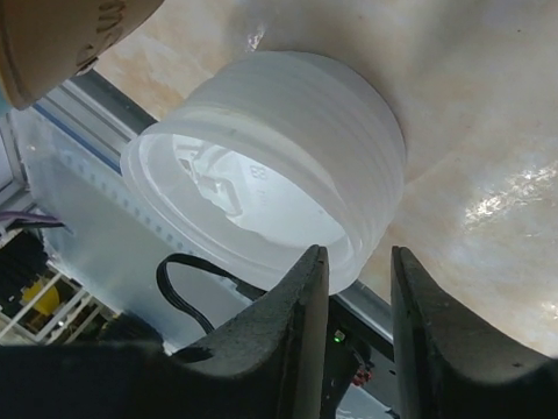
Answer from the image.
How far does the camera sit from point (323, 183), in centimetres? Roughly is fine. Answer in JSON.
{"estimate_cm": 15}
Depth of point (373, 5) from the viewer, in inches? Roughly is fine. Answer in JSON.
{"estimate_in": 6}
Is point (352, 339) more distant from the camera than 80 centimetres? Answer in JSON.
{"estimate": false}
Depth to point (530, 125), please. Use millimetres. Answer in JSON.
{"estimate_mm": 152}
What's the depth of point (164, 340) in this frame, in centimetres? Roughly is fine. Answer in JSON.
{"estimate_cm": 77}
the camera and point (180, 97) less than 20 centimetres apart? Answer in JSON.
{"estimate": false}
